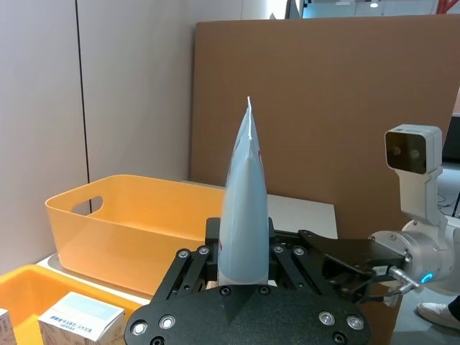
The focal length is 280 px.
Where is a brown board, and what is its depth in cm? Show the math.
Pixel: (323, 108)
Endpoints: (324, 19), (324, 202)
Size in the image = 202 - 19 = 183 px
Actual size ≈ 50.8 cm
Depth = focal length * actual size / size in the image = 280 * 50.8 / 183 = 77.7 cm
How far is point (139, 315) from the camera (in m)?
0.11
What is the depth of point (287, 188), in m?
0.89
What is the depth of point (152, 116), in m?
0.75
